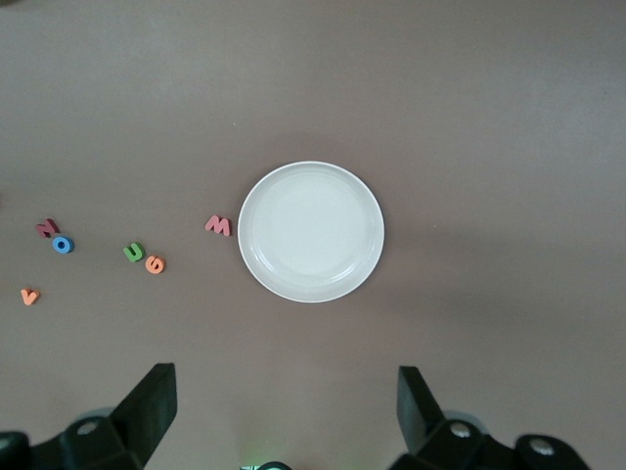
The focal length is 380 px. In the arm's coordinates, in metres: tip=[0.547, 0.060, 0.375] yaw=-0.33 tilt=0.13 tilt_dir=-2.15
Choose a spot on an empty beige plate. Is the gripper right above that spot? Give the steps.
Empty beige plate: pixel (312, 231)
Going straight down, the gripper lands at: (313, 214)
Gap right in the image ≈ -0.001 m
Gap up in the image ≈ -0.025 m
Image right, in the arm's axes = (cos(yaw), sin(yaw)) = (cos(-0.33), sin(-0.33)) = (0.946, -0.324)
Image up, in the arm's axes = (-sin(yaw), cos(yaw)) = (0.324, 0.946)
Move = gap right · image right + gap up · image up = -0.001 · (0.946, -0.324) + (-0.025) · (0.324, 0.946) = (-0.009, -0.023) m
Target = tip + move = (0.547, 0.060) + (-0.009, -0.023) = (0.538, 0.037) m
Length of the move = √((-0.009)² + (-0.023)²) = 0.025 m
Lined up (within 0.02 m)? 0.025 ≥ 0.02, so no
